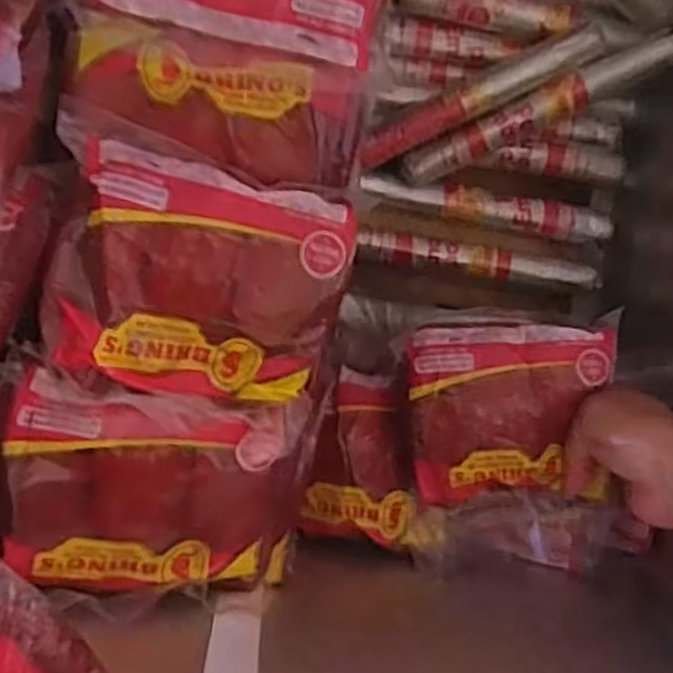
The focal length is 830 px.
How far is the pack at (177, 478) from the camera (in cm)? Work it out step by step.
Edges: (2, 457), (310, 457)
True size ~ 14.2 cm
Size in pixels = 310 - 2 = 308 px
Depth = focal length * true size / size in pixels = 830 * 14.2 / 308 = 38.3 cm
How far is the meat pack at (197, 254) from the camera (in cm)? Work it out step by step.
Edges: (54, 247), (336, 323)
True size ~ 13.0 cm
Size in pixels = sqrt((336 - 54)**2 + (323 - 247)**2) = 292 px
Depth = focal length * true size / size in pixels = 830 * 13.0 / 292 = 37.0 cm
